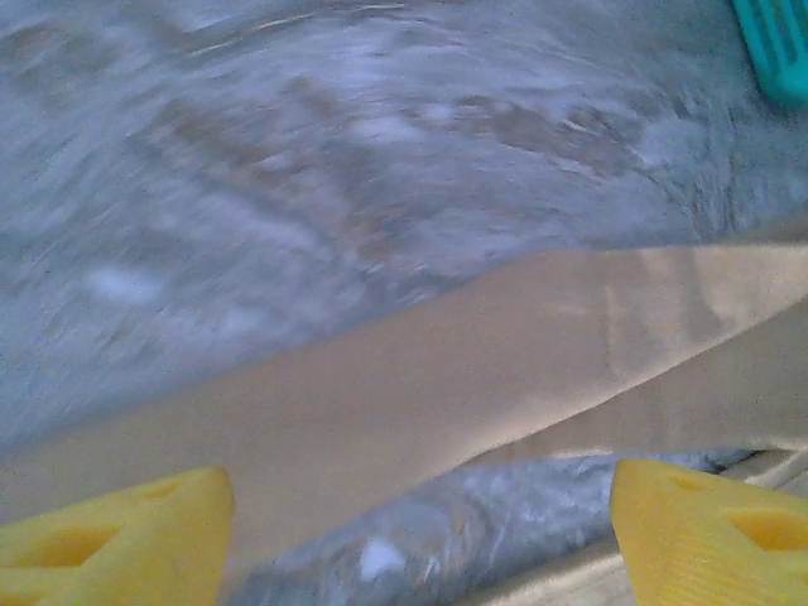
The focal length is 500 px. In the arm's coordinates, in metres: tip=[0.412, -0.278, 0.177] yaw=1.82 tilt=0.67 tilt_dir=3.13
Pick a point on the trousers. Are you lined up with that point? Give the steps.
Trousers: pixel (442, 368)
Spot straight below the gripper: (353, 436)
Offset right in the image ≈ 0.045 m
Offset up in the image ≈ 0.033 m
Image right, in the arm's axes = (cos(yaw), sin(yaw)) = (cos(1.82), sin(1.82)) = (-0.247, 0.969)
Image up, in the arm's axes = (-sin(yaw), cos(yaw)) = (-0.969, -0.247)
Move = offset right · image right + offset up · image up = 0.045 · (-0.247, 0.969) + 0.033 · (-0.969, -0.247) = (-0.043, 0.035) m
New position = tip + move = (0.412, -0.278) + (-0.043, 0.035) = (0.369, -0.243) m
Distance to move = √((-0.043)² + 0.035²) = 0.055 m
Lined up (within 0.02 m)? 0.055 ≥ 0.02, so no
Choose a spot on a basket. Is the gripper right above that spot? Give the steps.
Basket: pixel (777, 44)
Spot straight below the gripper: (353, 436)
Offset right in the image ≈ 0.250 m
Offset up in the image ≈ 0.228 m
Image right, in the arm's axes = (cos(yaw), sin(yaw)) = (cos(1.82), sin(1.82)) = (-0.247, 0.969)
Image up, in the arm's axes = (-sin(yaw), cos(yaw)) = (-0.969, -0.247)
Move = offset right · image right + offset up · image up = 0.250 · (-0.247, 0.969) + 0.228 · (-0.969, -0.247) = (-0.283, 0.186) m
New position = tip + move = (0.412, -0.278) + (-0.283, 0.186) = (0.129, -0.092) m
Distance to move = √((-0.283)² + 0.186²) = 0.339 m
Lined up (within 0.02 m)? 0.339 ≥ 0.02, so no
